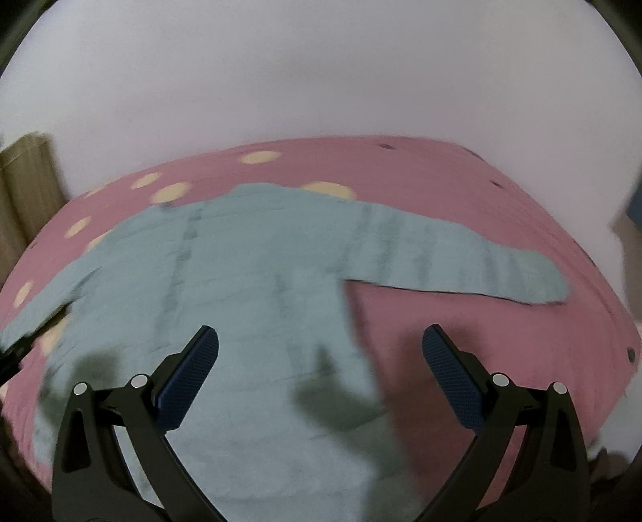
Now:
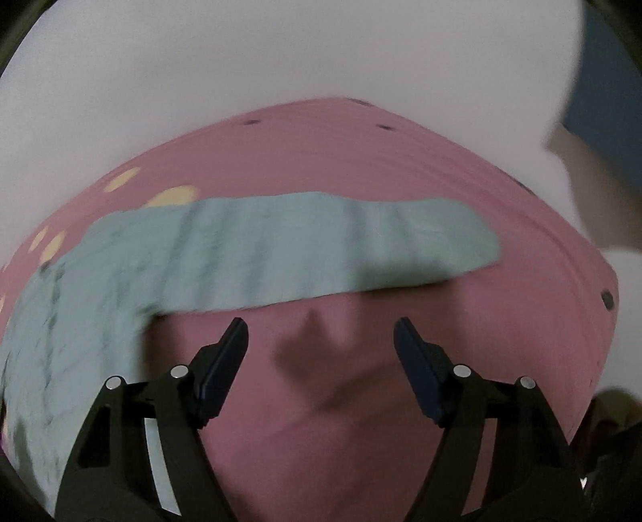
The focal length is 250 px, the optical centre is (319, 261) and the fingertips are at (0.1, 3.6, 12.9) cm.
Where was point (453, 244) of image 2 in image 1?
[543, 284]
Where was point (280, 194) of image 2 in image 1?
[434, 218]
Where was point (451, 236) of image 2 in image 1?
[542, 279]
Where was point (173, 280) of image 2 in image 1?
[357, 256]
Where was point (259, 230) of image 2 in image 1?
[422, 240]
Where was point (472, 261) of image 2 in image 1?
[552, 298]
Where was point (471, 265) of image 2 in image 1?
[551, 300]
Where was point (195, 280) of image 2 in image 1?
[377, 261]
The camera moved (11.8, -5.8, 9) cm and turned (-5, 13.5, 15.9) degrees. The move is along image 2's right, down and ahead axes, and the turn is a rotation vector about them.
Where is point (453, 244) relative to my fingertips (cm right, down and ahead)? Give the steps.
In image 1: (543, 284)
Lens distortion: too large to triangulate
Depth by eye ~ 24.7 cm
Right of the camera ~ 14.8 cm
Down from the camera ~ -1.9 cm
Offset = (right, down, depth) - fingertips = (14.8, -1.9, 24.7) - (0.1, 3.6, 12.9) = (14.7, -5.5, 11.8) cm
Would closing now pinch that exact spot? no
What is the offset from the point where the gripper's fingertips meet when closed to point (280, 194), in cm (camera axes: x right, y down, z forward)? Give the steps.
In image 1: (434, 218)
Lens distortion: too large to triangulate
Depth by eye ~ 31.1 cm
Right of the camera ~ -5.0 cm
Down from the camera ~ -8.6 cm
Offset = (right, down, depth) - fingertips = (-5.0, -8.6, 31.1) - (0.1, 3.6, 12.9) = (-5.1, -12.2, 18.2) cm
Would closing now pinch that exact spot? no
